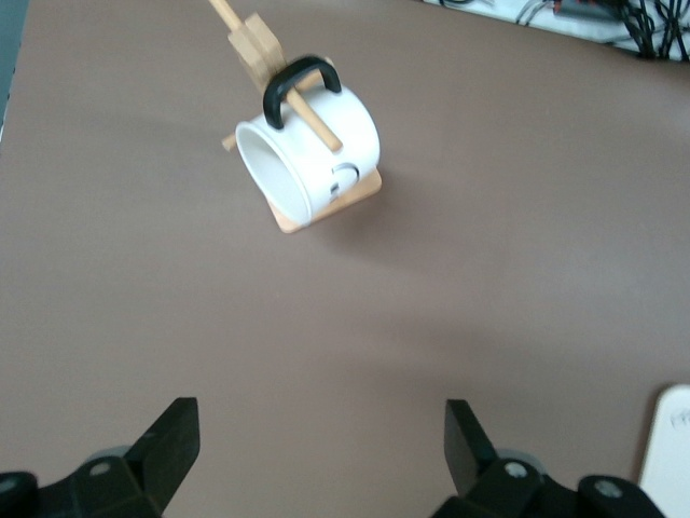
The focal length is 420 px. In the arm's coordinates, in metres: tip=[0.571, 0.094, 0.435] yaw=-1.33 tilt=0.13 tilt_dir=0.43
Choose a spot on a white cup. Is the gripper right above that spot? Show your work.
White cup: at (300, 177)
Where the gripper would land: (349, 317)
Error right in the image: about -0.027 m
Error up in the image: about 0.131 m
Image right, in the arm's axes = (cos(yaw), sin(yaw)) = (cos(-1.33), sin(-1.33)) = (0.238, -0.971)
Image up, in the arm's axes = (-sin(yaw), cos(yaw)) = (0.971, 0.238)
Move = error right * image right + error up * image up = -0.027 * (0.238, -0.971) + 0.131 * (0.971, 0.238) = (0.121, 0.057) m
Target = tip + move = (0.571, 0.094) + (0.121, 0.057) = (0.692, 0.151) m
Length of the move = sqrt(0.121^2 + 0.057^2) = 0.134 m
Lined up (within 0.02 m)? 0.134 >= 0.02, so no
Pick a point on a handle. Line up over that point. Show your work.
Handle: at (284, 81)
Where the gripper would land: (349, 317)
Error right in the image: about -0.034 m
Error up in the image: about 0.193 m
Image right, in the arm's axes = (cos(yaw), sin(yaw)) = (cos(-1.33), sin(-1.33)) = (0.238, -0.971)
Image up, in the arm's axes = (-sin(yaw), cos(yaw)) = (0.971, 0.238)
Move = error right * image right + error up * image up = -0.034 * (0.238, -0.971) + 0.193 * (0.971, 0.238) = (0.179, 0.079) m
Target = tip + move = (0.571, 0.094) + (0.179, 0.079) = (0.750, 0.173) m
Length of the move = sqrt(0.179^2 + 0.079^2) = 0.196 m
Lined up before moving (within 0.02 m)? 0.196 >= 0.02, so no
